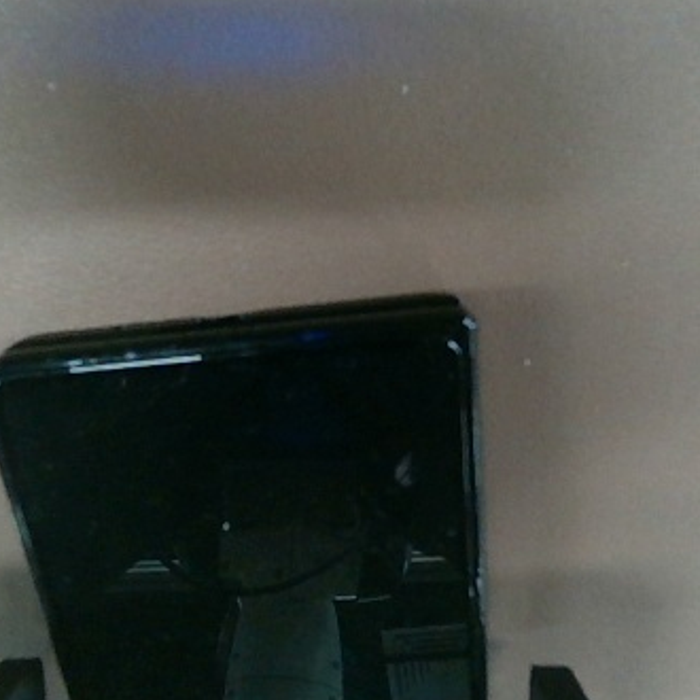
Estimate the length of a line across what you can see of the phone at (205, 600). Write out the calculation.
True size ~ 7.0 cm
Opposite edges: (46, 606), (480, 591)
Size in the image = sqrt((480 - 46)**2 + (606 - 591)**2) = 434 px
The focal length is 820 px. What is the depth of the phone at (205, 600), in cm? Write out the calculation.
Distance from the camera = focal length * true size / size in the image = 820 * 7.0 / 434 = 13.2 cm
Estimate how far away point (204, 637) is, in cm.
13.4
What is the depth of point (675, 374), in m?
0.131
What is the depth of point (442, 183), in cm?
11.7
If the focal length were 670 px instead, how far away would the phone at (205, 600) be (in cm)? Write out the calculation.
Distance from the camera = focal length * true size / size in the image = 670 * 7.0 / 434 = 10.8 cm
